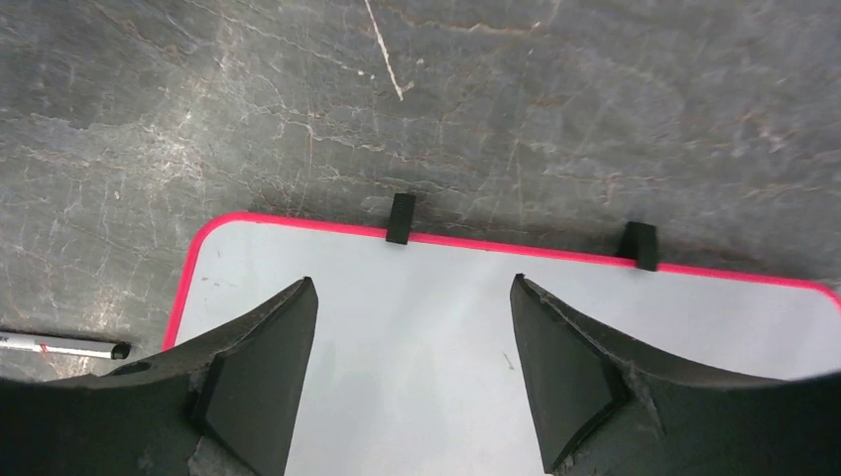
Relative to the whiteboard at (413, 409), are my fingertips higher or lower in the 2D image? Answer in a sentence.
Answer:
The fingertips are higher in the 2D image.
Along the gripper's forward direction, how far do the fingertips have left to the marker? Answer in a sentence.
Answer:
Ignoring sideways offset, the marker is ahead of the fingertips along the tool axis by 4.9 cm.
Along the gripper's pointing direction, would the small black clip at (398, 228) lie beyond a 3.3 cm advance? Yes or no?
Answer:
Yes.
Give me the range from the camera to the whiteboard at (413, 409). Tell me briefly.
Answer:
The whiteboard is at a depth of 23.8 cm.
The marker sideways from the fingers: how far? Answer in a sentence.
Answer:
In the left-right direction, the marker is displaced from the claw by 27.2 cm left.
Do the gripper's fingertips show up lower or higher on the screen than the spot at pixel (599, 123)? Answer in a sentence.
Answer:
In the image, the gripper's fingertips appear lower than the spot at pixel (599, 123).
